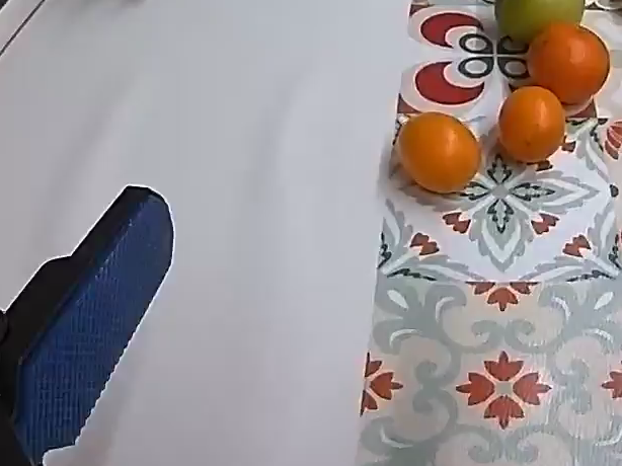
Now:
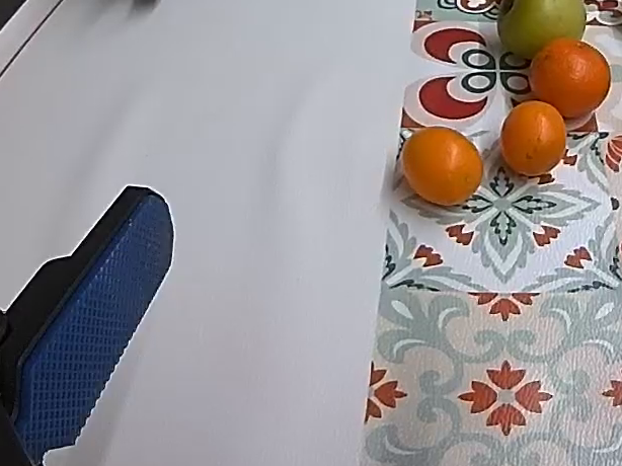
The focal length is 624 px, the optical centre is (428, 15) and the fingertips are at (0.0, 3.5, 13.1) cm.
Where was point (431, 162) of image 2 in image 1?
[428, 148]
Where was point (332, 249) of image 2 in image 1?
[327, 238]
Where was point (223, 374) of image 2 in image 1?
[216, 365]
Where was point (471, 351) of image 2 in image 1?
[468, 341]
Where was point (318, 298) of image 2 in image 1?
[312, 287]
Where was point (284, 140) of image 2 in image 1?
[278, 127]
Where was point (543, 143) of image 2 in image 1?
[541, 129]
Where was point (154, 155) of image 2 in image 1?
[148, 144]
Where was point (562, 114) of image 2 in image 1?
[561, 100]
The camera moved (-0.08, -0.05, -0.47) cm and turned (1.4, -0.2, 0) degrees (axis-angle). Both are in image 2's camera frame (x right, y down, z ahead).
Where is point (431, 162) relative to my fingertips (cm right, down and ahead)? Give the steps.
In image 1: (428, 148)
Lens distortion: small
With the camera's turn undone = (428, 148) rotated by (-1.4, 0.2, 0) degrees = (430, 164)
Parallax in y = 164 - 162 = 2 px, too small to triangulate
Depth: about 25.2 cm
Right of the camera = (x - centre x) * depth / focal length = (431 - 428) * 25.2 / 624 = 0.1 cm
Down from the camera = (y - centre y) * depth / focal length = (162 - 15) * 25.2 / 624 = 5.9 cm
From the fingertips = (right, down, depth) - fingertips = (0.1, 5.9, 25.2) - (0.0, 3.5, 13.1) = (0.1, 2.4, 12.1) cm
If I closed now, would that point be between the fingertips? no
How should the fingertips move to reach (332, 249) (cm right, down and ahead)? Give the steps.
In image 1: (327, 238)
Lens distortion: too large to triangulate
Depth: about 24.3 cm
Right of the camera: about -3.9 cm
Down from the camera: about 9.7 cm
From the fingertips = (right, down, depth) - fingertips = (-3.9, 9.7, 24.3) - (0.0, 3.5, 13.1) = (-3.9, 6.2, 11.2) cm
If I closed now, would that point be between the fingertips? no
